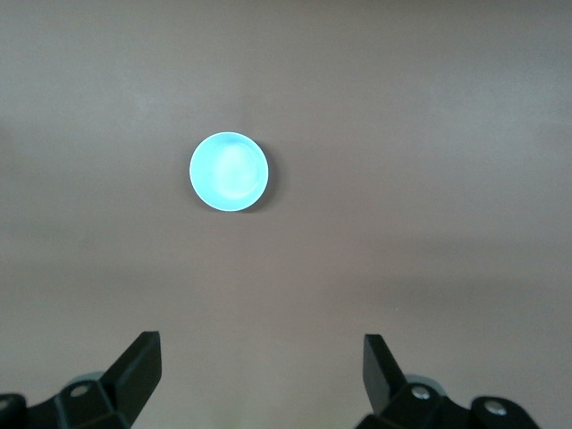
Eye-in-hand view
Prompt: Please tell me the depth of the point at (206,406) as seen from the camera.
Response: The depth is 0.640 m.

Prompt: Checking: how far is the point at (352,273) from my camera right now?
Response: Its depth is about 0.588 m.

Prompt: What's the z-distance of the point at (31,201) from the camera?
Response: Estimated at 0.587 m.

Prompt: Is the blue bowl at pixel (230,172) more distant from the camera than 1 m? Write 1 for yes and 0 for no.
Response: 0

Prompt: Depth to the point at (395,37), please.
Response: I'd say 0.526 m.

